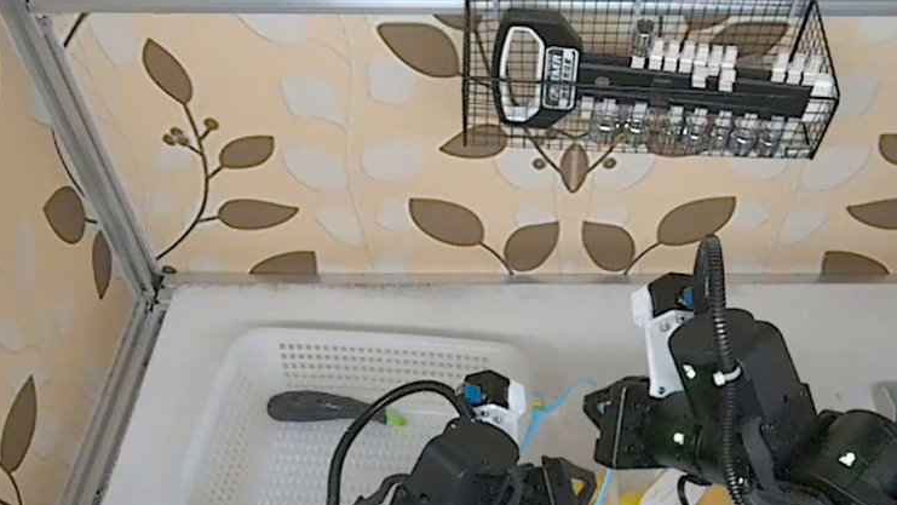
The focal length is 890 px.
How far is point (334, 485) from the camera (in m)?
0.695
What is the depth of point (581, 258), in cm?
124.7
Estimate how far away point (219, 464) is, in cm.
96.3
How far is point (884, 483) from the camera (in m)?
0.518
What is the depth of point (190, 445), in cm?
94.9
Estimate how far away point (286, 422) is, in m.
1.080
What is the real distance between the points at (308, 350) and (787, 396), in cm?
64.1
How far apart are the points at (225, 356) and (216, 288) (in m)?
0.241
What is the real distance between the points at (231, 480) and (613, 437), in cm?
52.0
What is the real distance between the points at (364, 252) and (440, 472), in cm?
69.9
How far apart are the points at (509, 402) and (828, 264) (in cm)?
70.9
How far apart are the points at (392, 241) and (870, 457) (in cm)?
82.1
